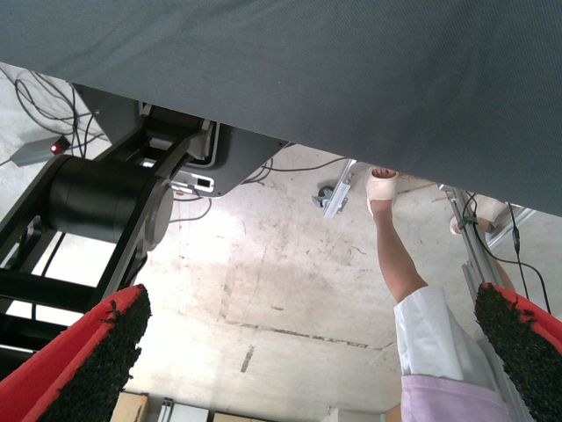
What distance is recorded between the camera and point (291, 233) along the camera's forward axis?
151.8cm

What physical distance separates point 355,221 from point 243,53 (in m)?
1.280

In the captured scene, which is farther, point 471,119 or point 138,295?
point 471,119

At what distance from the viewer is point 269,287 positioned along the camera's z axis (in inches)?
72.61

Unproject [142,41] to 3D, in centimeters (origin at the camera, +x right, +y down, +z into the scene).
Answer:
(-8.1, -10.1, 19.3)

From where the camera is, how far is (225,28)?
0.185 metres

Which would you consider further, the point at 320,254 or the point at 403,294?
the point at 320,254

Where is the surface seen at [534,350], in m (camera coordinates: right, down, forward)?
(0.055, 0.029, 0.074)

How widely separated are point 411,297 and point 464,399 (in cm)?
26.0

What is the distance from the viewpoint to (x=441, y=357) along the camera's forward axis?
32.30 inches

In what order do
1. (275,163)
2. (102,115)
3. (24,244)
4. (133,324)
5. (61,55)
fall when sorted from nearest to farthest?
(133,324), (61,55), (24,244), (102,115), (275,163)

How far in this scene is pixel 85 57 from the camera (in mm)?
203

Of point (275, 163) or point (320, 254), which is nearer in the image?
point (275, 163)

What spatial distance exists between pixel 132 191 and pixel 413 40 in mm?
434

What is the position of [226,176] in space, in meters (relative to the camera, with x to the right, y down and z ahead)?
(-0.167, -0.122, 1.007)

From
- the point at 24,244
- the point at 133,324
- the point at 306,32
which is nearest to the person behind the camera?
the point at 133,324

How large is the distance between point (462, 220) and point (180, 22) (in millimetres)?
1052

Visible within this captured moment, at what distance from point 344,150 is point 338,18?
0.083 meters

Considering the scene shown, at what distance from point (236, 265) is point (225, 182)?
2.563ft

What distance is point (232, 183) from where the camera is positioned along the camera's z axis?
102.7cm

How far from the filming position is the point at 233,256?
1.671 m

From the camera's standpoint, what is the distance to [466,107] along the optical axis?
203mm

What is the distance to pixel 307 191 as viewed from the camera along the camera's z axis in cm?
133.2
